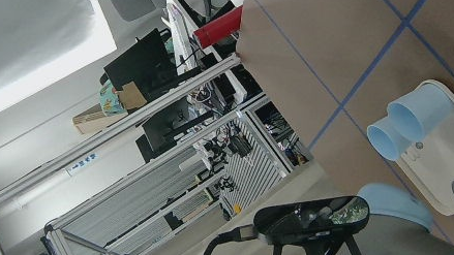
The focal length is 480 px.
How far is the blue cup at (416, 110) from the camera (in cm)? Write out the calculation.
Real size ≈ 9.7 cm
Edges: (397, 130), (439, 88)
Apparent size = √((439 − 397)² + (130 − 88)²) = 59 px
Distance from the camera = focal length × real size / apparent size = 480 × 9.7 / 59 = 78.9 cm
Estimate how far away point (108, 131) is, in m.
1.49
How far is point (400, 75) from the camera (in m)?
0.87
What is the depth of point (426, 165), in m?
0.95
